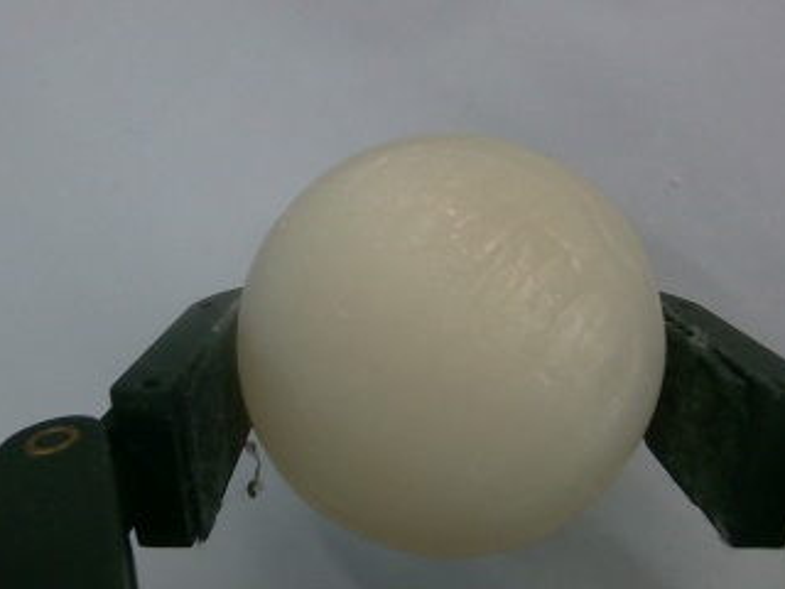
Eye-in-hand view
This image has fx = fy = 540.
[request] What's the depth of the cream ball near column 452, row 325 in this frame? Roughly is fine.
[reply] 7 centimetres.
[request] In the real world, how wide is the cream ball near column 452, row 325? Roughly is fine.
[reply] 6 centimetres.
